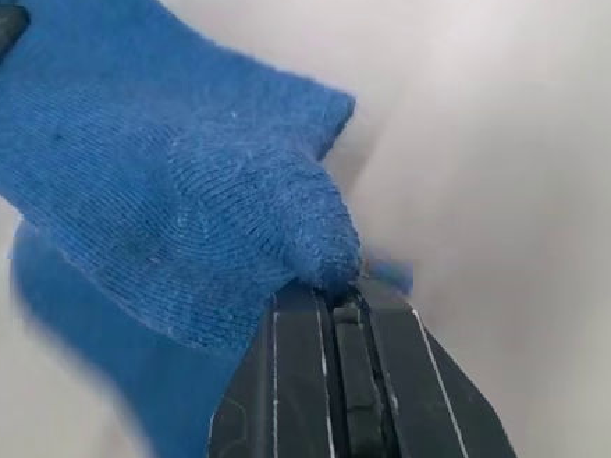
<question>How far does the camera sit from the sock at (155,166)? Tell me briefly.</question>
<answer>Looks like 125 millimetres.</answer>
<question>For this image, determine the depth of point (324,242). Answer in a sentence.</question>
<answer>That's 91 millimetres.</answer>
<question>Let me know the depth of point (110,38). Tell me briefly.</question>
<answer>Around 160 millimetres.</answer>
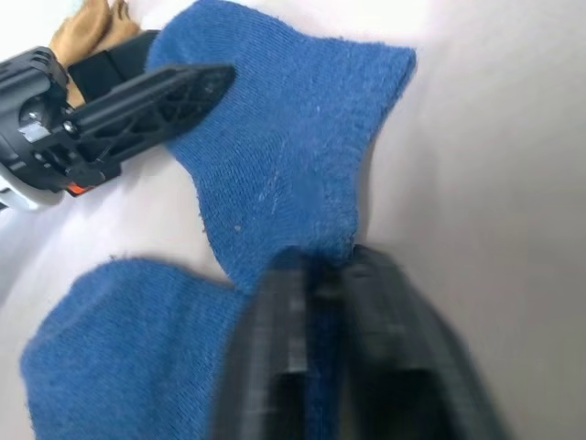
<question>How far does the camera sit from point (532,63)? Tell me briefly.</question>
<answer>Looks like 97 millimetres.</answer>
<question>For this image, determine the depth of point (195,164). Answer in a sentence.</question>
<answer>That's 139 millimetres.</answer>
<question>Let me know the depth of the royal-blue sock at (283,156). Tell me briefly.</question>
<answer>Around 115 millimetres.</answer>
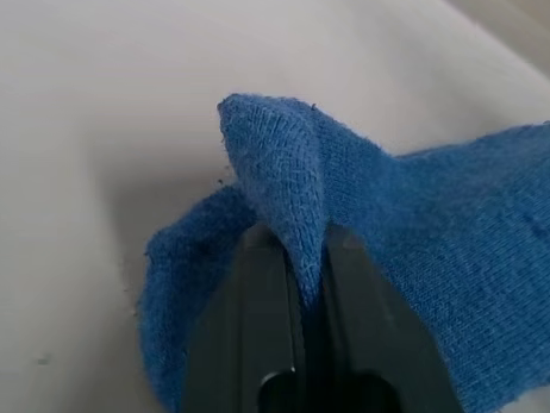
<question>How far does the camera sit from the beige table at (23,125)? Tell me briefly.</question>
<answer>Looks like 122 millimetres.</answer>
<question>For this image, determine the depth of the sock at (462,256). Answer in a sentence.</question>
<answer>That's 97 millimetres.</answer>
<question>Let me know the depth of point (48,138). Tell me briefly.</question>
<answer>Around 122 millimetres.</answer>
